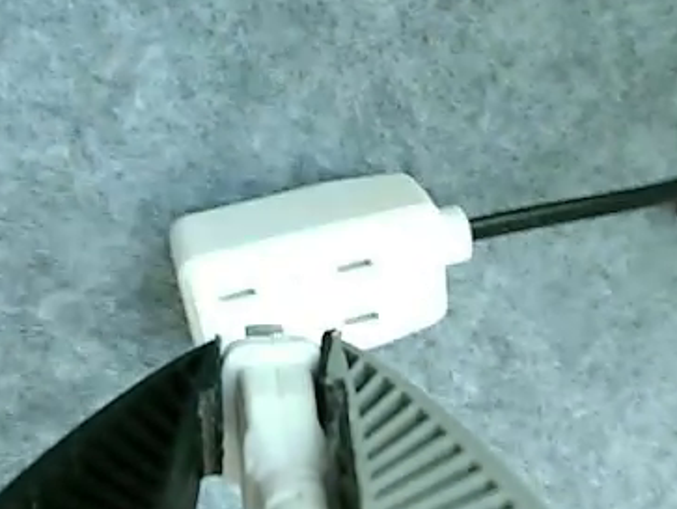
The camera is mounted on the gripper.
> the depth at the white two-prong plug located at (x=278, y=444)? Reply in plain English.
The white two-prong plug located at (x=278, y=444) has a depth from the camera of 11.3 cm.
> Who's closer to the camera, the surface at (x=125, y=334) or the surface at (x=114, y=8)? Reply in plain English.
Out of the surface at (x=125, y=334) and the surface at (x=114, y=8), closest to the camera is the surface at (x=114, y=8).
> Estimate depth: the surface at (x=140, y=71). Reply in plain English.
The surface at (x=140, y=71) is at a depth of 15.1 cm.
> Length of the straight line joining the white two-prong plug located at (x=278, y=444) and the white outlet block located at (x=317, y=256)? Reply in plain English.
A straight line from the white two-prong plug located at (x=278, y=444) to the white outlet block located at (x=317, y=256) would be 4.7 cm long.
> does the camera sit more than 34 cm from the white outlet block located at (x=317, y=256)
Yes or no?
No
